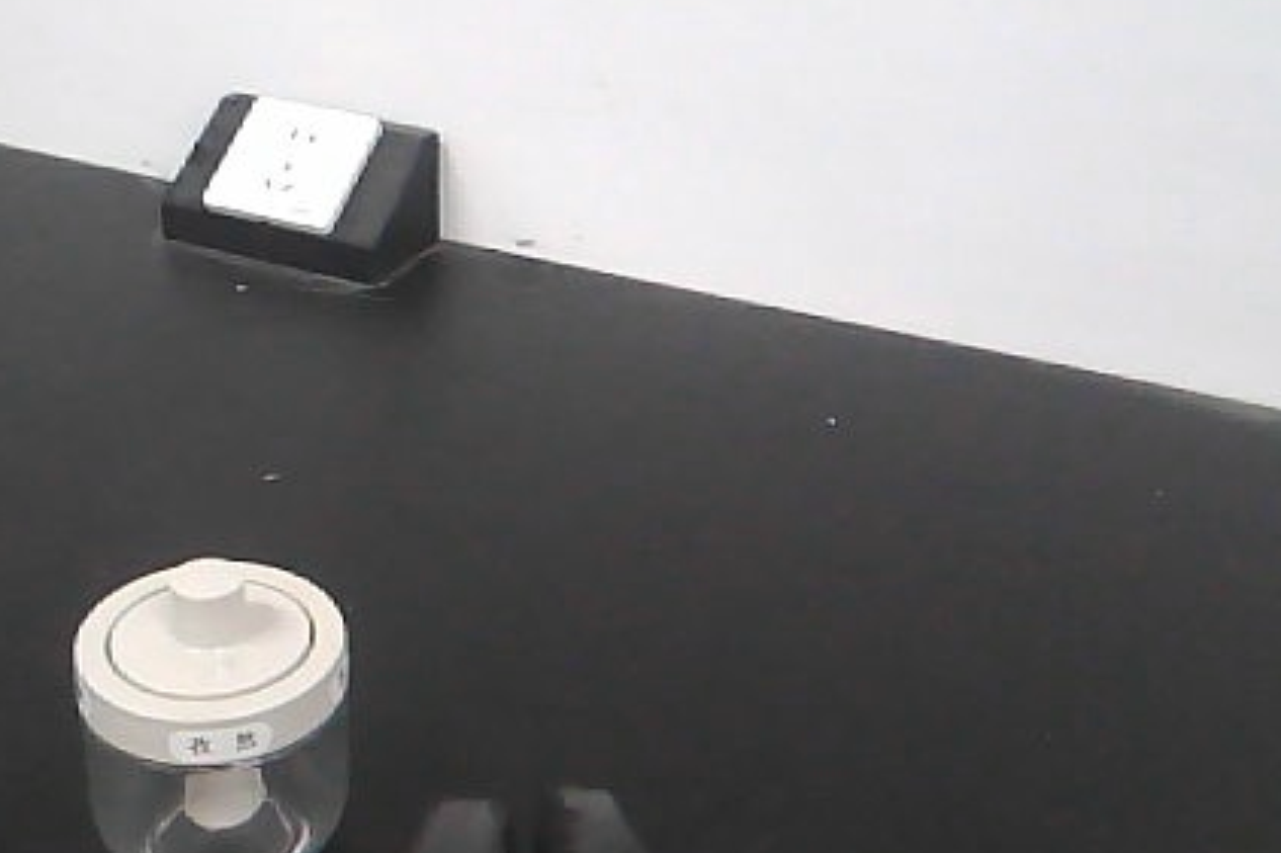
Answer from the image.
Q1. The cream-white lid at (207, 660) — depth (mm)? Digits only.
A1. 435

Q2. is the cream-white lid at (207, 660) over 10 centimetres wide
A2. Nope

